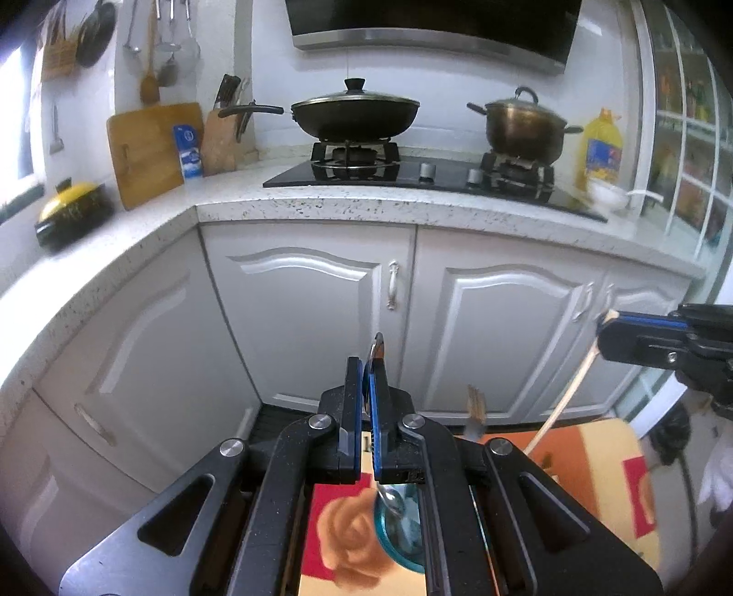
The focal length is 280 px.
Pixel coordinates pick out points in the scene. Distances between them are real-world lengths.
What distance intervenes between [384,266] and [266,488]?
0.489 m

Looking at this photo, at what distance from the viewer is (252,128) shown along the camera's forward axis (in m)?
0.858

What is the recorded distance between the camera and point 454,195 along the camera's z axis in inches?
18.30

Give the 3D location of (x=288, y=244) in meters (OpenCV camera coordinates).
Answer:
(-0.142, -0.107, 0.522)

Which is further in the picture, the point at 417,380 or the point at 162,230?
the point at 417,380

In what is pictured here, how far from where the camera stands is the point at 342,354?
0.684 metres

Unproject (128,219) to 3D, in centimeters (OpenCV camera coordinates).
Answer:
(-53.6, -18.4, 46.2)

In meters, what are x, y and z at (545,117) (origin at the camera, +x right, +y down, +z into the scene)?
(0.434, -0.431, 0.457)

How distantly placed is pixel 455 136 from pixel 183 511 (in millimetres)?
1065

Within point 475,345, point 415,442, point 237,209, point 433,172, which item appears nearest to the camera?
point 415,442

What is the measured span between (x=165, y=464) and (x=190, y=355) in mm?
258

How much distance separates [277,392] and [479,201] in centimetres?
78.4

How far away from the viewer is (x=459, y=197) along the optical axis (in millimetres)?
455

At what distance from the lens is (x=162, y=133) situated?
562mm

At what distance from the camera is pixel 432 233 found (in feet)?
1.560

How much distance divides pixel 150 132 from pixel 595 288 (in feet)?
3.969

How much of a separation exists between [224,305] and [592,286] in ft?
2.867

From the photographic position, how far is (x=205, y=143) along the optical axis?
69.5cm

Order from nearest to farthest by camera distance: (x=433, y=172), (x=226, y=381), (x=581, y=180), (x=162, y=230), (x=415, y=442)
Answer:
(x=415, y=442)
(x=162, y=230)
(x=433, y=172)
(x=226, y=381)
(x=581, y=180)

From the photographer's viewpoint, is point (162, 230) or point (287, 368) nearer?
point (162, 230)

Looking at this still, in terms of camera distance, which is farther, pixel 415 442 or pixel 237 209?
pixel 237 209

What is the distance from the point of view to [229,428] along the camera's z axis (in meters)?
0.700

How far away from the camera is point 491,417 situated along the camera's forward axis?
785mm
